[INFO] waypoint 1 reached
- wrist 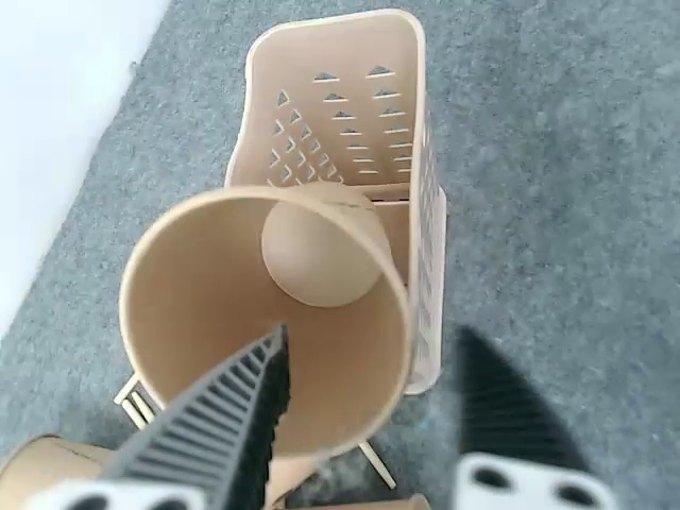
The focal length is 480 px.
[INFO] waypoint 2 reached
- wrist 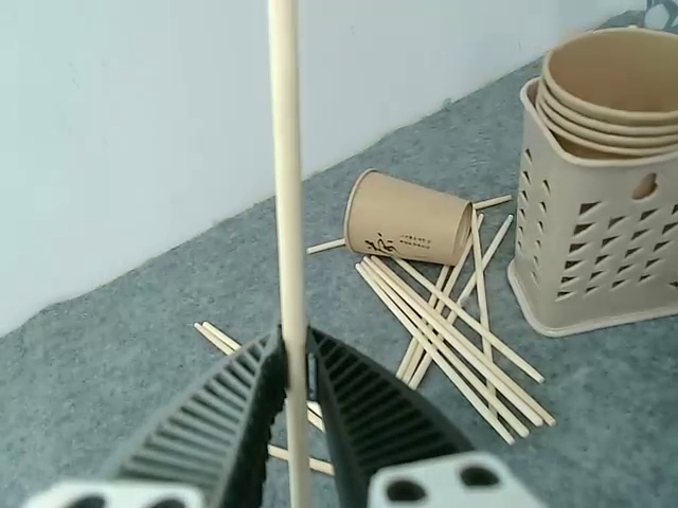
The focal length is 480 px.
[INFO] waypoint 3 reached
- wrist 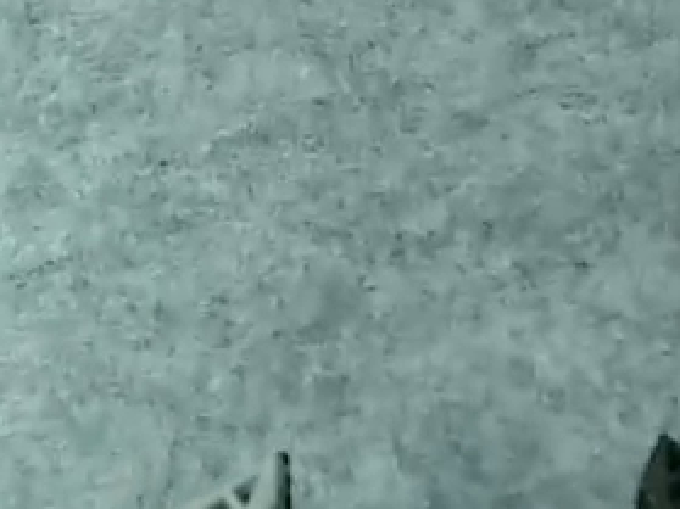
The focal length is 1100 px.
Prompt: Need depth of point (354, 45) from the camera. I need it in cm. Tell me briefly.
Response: 19.2 centimetres from the camera.

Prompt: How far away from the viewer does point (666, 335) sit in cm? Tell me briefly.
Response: Approximately 15.9 centimetres.

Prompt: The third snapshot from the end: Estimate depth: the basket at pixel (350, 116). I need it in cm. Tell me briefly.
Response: 26.8 centimetres, roughly.

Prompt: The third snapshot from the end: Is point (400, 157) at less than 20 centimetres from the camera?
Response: No

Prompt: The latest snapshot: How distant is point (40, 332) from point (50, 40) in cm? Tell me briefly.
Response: Looks like 5.7 centimetres.

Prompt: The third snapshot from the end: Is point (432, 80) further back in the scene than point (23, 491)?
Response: Yes

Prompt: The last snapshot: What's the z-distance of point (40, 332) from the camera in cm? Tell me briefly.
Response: Roughly 17.9 centimetres.

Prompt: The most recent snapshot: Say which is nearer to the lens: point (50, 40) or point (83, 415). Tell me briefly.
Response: Point (83, 415) is closer.

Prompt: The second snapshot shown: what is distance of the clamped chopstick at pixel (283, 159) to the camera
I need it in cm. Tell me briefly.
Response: It's roughly 10.8 centimetres from the lens.

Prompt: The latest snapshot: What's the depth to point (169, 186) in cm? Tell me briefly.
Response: About 18.6 centimetres from the camera.

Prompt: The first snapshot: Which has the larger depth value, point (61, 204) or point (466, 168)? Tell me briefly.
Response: That would be point (61, 204).

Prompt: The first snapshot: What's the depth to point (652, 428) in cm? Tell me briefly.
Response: Maybe 25.8 centimetres.

